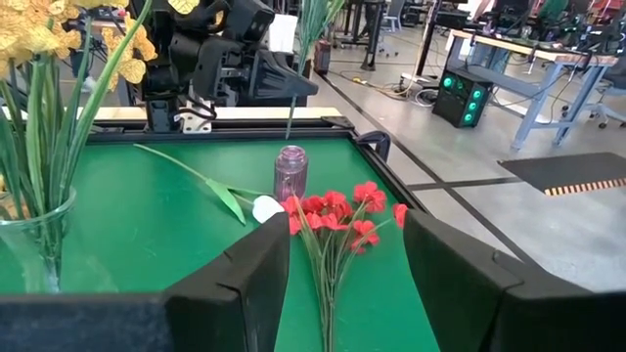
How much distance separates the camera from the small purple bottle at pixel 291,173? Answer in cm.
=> The depth is 42.2 cm.
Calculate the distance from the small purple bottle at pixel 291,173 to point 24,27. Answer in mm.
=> About 300 mm.
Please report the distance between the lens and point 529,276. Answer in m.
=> Maybe 0.062 m.
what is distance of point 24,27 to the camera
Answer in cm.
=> I'd estimate 15.4 cm.
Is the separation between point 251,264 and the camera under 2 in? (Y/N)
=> N
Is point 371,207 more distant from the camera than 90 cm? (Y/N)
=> N
